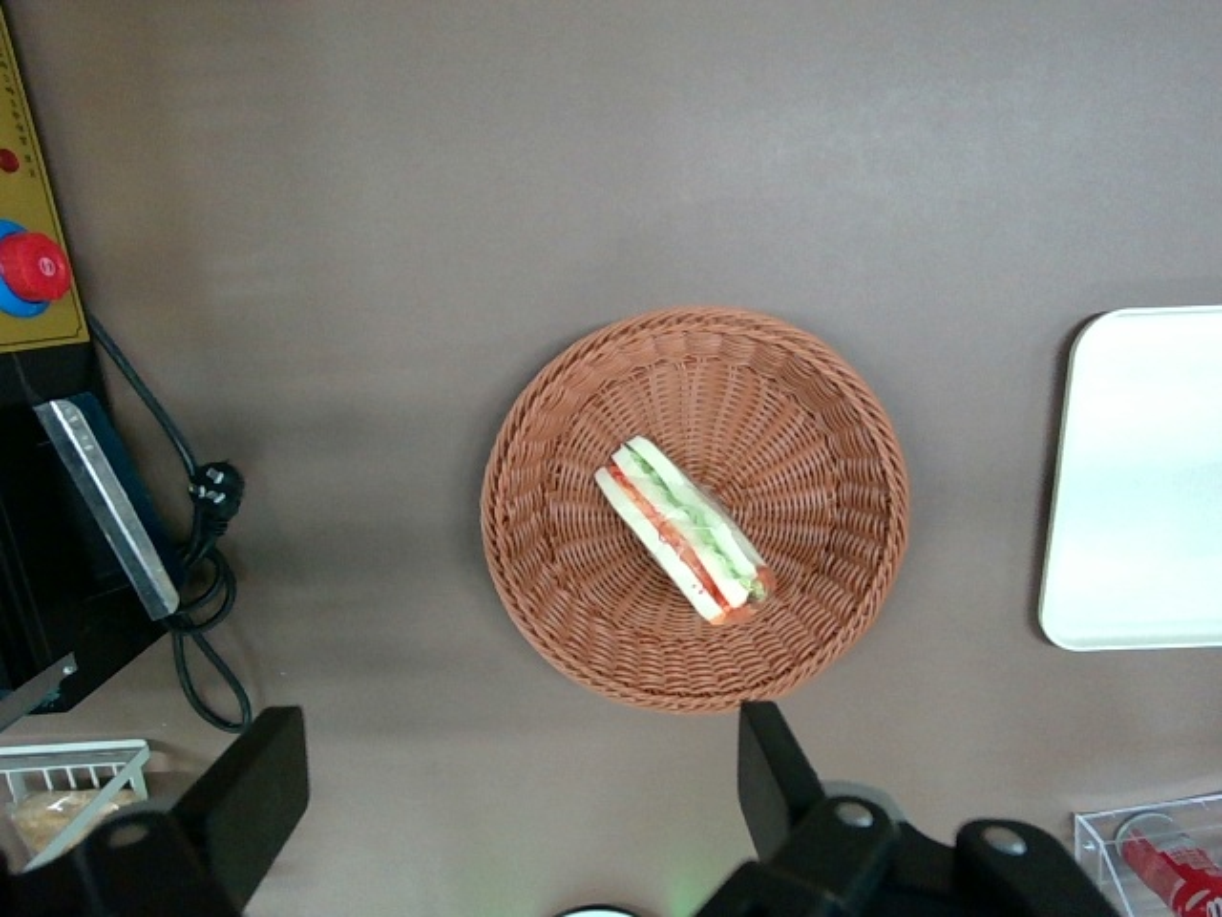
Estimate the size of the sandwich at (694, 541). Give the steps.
True size: about 14.7 cm
Edge pixels: (619, 447), (753, 613)
Size in the image = sqrt((753 - 619)^2 + (613 - 447)^2) = 213 px
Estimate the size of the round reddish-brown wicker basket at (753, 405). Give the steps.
True size: about 29.1 cm
Edge pixels: (482, 510), (907, 510)
Size in the image = 907 - 482 = 425 px
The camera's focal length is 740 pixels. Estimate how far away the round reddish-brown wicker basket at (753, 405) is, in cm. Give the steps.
Depth = focal length * true size / size in the image = 740 * 29.1 / 425 = 50.7 cm
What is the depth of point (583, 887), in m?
0.659
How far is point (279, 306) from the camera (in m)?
0.528
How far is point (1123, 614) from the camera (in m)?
0.584
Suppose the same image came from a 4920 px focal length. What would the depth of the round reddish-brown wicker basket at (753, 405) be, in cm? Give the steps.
Depth = focal length * true size / size in the image = 4920 * 29.1 / 425 = 336.9 cm
